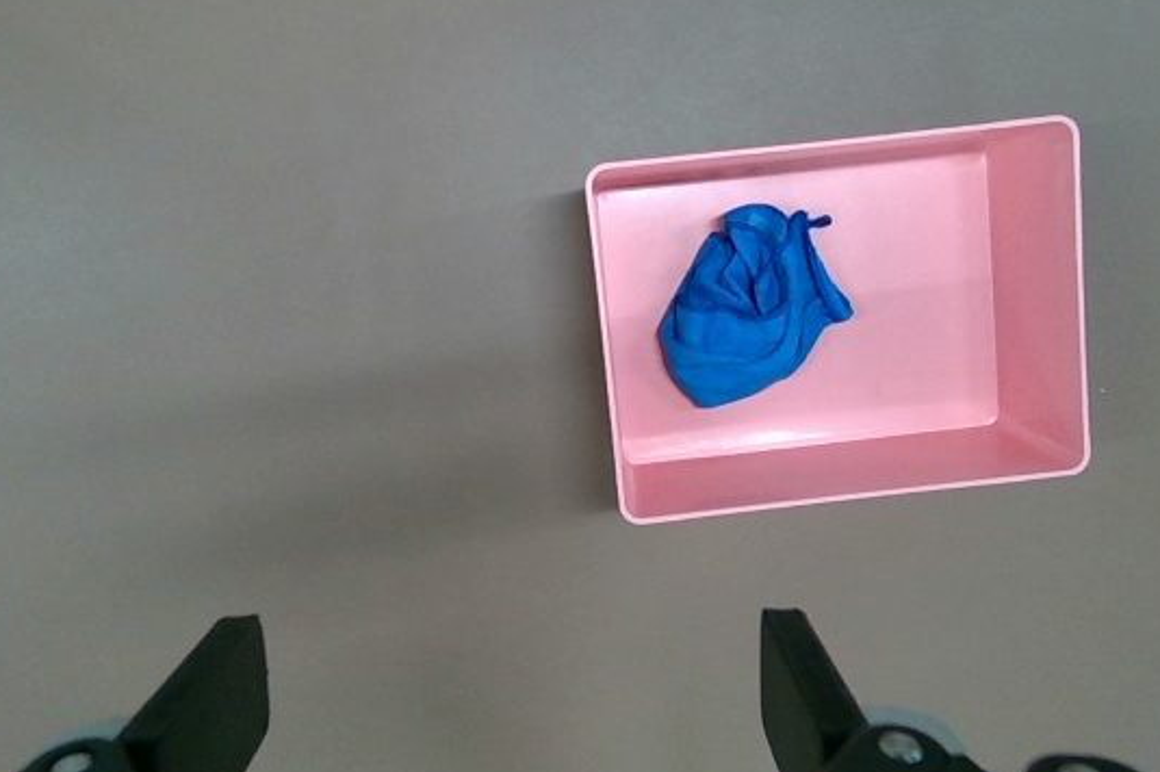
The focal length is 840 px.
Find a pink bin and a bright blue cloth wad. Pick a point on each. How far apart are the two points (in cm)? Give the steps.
Pink bin: at (950, 384), depth ~ 65.0 cm
Bright blue cloth wad: at (753, 302), depth ~ 60.8 cm
Difference in the image plane ~ 17.5 cm
Depth difference = 65.0 - 60.8 = 4.2 cm
Total distance = sqrt(difference in the image plane**2 + depth difference**2) = sqrt(17.5**2 + 4.2**2) = 18.0 cm
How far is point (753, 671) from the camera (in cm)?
67.8
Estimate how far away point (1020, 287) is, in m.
0.61
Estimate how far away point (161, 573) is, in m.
0.67
